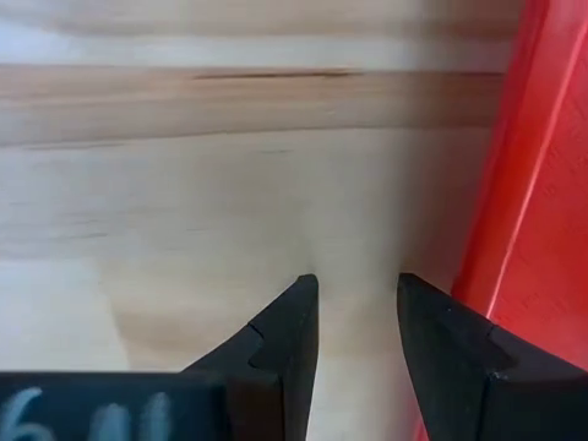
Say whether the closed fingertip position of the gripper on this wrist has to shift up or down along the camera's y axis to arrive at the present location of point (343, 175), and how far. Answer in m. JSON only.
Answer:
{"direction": "up", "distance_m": 0.031}

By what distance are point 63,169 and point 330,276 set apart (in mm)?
67

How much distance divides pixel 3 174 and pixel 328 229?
0.073 m

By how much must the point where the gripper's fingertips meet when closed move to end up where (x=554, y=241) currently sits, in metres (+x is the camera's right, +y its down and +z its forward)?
(0.056, -0.014, 0.000)

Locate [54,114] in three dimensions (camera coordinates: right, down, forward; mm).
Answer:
(-48, -21, 83)

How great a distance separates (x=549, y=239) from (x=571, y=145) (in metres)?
0.028

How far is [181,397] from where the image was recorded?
3.6 centimetres

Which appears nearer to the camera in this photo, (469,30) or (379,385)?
(469,30)

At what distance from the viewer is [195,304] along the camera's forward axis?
4.38 inches

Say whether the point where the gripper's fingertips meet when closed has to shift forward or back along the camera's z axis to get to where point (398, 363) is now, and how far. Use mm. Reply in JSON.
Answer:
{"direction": "forward", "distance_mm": 19}

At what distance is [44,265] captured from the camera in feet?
0.338

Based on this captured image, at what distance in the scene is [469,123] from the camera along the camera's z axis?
9.0 cm

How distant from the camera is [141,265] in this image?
10.4cm

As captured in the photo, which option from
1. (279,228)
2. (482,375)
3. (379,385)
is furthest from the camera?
(379,385)

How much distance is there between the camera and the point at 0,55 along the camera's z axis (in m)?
0.077

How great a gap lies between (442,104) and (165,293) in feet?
0.276

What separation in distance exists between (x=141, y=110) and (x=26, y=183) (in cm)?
3.2

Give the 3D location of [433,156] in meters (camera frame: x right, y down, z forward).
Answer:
(0.033, -0.015, 0.093)

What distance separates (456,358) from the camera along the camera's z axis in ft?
0.221

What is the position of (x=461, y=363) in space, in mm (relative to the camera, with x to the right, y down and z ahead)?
(29, 24, 65)

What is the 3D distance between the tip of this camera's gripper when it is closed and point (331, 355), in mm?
28

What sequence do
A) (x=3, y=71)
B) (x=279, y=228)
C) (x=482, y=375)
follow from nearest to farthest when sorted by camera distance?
(x=482, y=375)
(x=3, y=71)
(x=279, y=228)

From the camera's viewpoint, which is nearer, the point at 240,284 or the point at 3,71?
the point at 3,71

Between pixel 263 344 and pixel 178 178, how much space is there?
0.045m

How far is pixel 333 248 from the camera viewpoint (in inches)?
4.05

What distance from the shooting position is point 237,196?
96 mm

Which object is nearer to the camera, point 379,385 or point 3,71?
point 3,71
